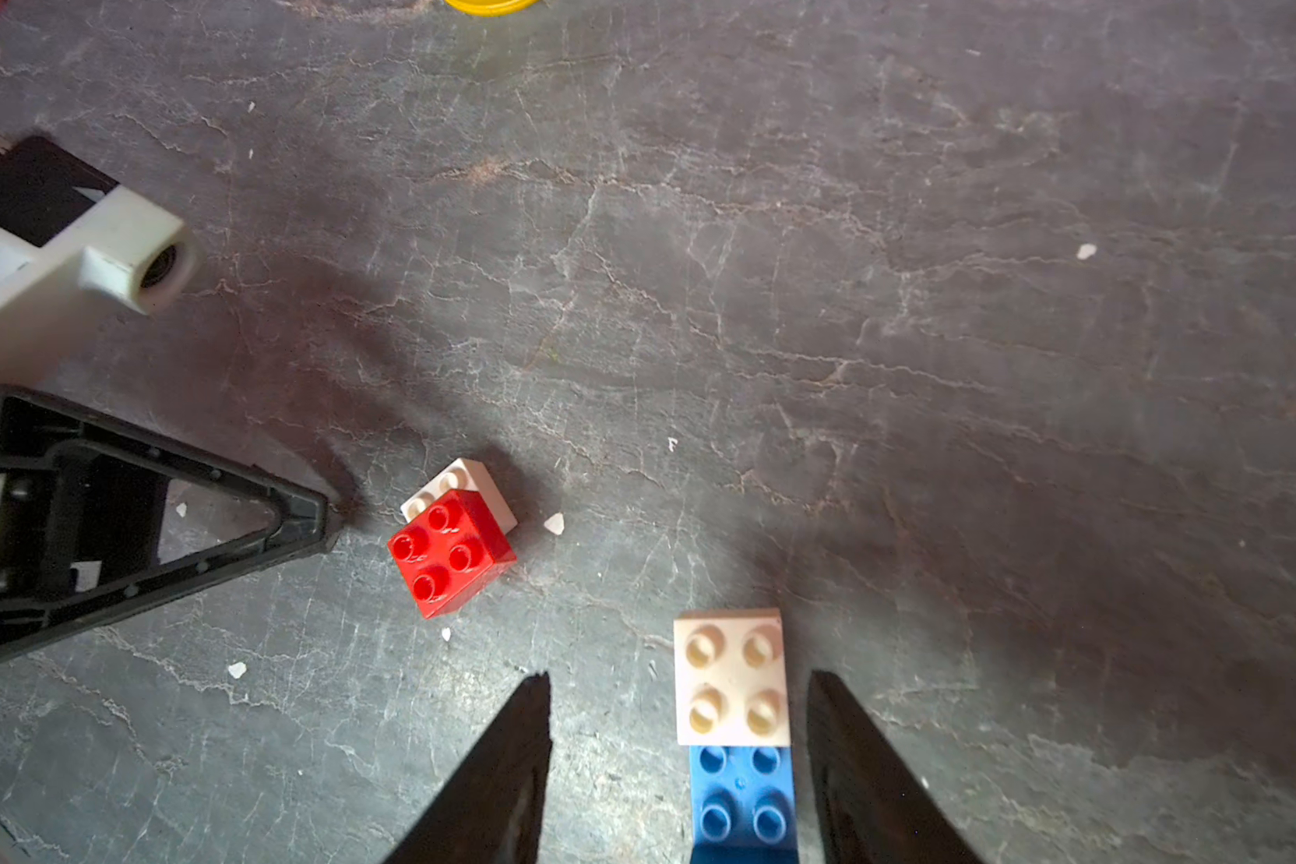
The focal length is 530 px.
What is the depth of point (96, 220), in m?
0.17
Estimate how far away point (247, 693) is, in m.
0.23
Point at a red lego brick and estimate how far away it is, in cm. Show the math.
Position in the image: (449, 551)
Edge pixels: (425, 510), (475, 595)
Span in pixels = sqrt((475 - 425)^2 + (595 - 510)^2) = 99 px
True span: about 3.4 cm
Depth = focal length * true span / span in pixels = 530 * 3.4 / 99 = 18.2 cm
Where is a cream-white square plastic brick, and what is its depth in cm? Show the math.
Position in the image: (730, 643)
Edge pixels: (676, 680), (785, 677)
Span in pixels = sqrt((785 - 676)^2 + (680 - 677)^2) = 109 px
True span: about 3.1 cm
Depth = focal length * true span / span in pixels = 530 * 3.1 / 109 = 15.1 cm
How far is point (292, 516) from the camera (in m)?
0.17
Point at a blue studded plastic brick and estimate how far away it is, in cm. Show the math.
Position in the image: (740, 776)
Edge pixels: (692, 797), (794, 797)
Span in pixels = 794 - 692 = 102 px
True span: about 3.1 cm
Depth = focal length * true span / span in pixels = 530 * 3.1 / 102 = 16.1 cm
